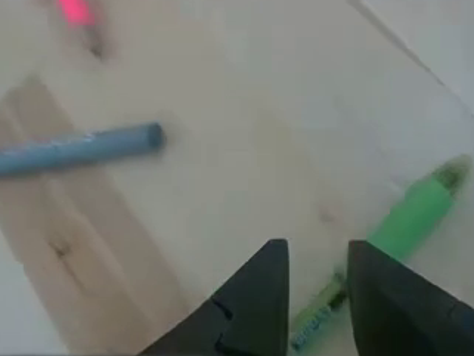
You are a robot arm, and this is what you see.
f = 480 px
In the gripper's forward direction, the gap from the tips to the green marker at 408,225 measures 0.014 m.
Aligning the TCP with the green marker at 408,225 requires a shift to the right.
